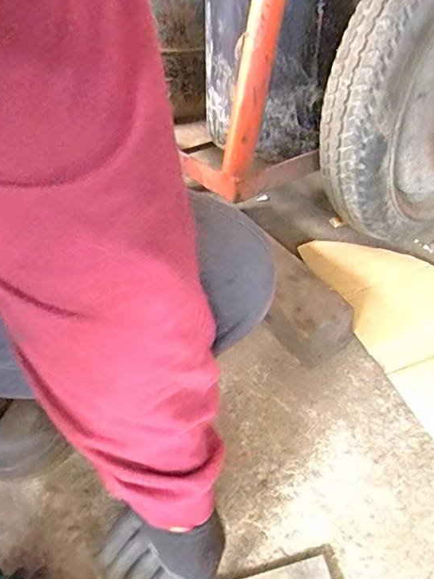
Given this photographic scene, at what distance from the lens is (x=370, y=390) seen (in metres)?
0.648

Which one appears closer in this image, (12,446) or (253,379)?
(12,446)

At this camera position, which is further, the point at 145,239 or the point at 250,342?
the point at 250,342

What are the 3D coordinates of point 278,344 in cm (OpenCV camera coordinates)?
(9.6, 8.3, 73.1)

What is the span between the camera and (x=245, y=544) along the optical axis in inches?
21.00

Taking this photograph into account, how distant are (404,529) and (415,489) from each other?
0.048 metres

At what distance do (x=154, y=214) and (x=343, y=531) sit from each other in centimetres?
43.6

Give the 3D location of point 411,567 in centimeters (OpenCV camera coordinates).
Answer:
(20.4, 29.0, 49.7)

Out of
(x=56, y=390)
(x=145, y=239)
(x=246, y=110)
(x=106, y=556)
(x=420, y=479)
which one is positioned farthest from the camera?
(x=246, y=110)

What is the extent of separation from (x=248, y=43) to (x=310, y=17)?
123 millimetres

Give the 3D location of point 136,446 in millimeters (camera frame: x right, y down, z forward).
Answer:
(-55, 109, 346)

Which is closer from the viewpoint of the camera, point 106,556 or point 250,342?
point 106,556

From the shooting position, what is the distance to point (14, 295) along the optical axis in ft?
0.904

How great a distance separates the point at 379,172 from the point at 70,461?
0.564 meters

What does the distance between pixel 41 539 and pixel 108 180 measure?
19.17 inches

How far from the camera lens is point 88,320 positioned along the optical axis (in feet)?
0.929

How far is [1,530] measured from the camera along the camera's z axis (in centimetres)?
58.2

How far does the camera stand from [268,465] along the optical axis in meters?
0.594

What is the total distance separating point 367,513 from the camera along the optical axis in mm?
542

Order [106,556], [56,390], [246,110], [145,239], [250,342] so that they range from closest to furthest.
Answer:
1. [145,239]
2. [56,390]
3. [106,556]
4. [246,110]
5. [250,342]

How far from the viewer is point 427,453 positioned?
57.9 cm

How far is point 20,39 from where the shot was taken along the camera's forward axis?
0.203 metres

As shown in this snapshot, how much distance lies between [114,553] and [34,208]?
1.289 ft
